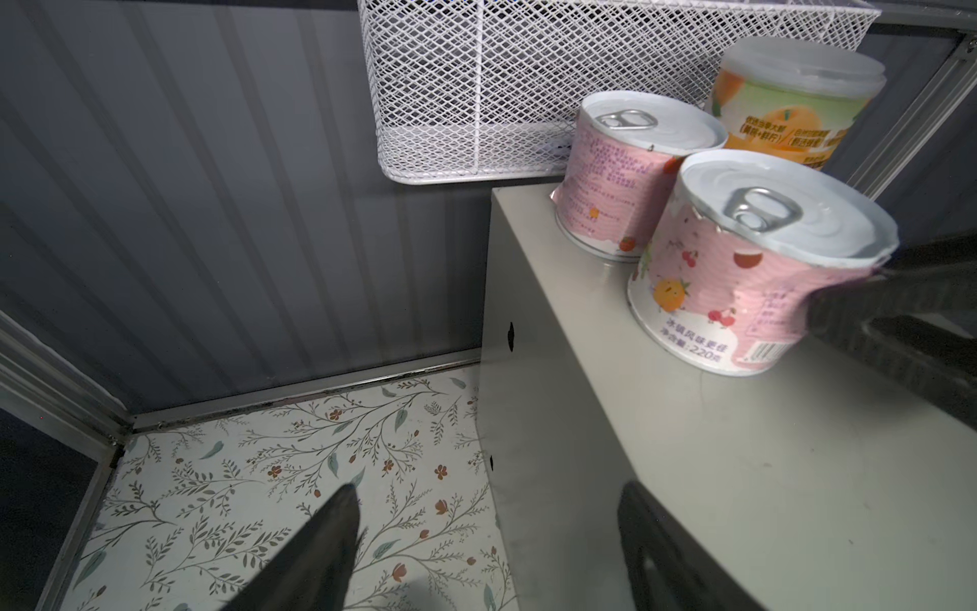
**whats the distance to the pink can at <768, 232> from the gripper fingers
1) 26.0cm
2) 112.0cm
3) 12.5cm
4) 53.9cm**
3)

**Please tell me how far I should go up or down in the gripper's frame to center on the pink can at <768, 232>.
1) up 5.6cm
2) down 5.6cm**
1)

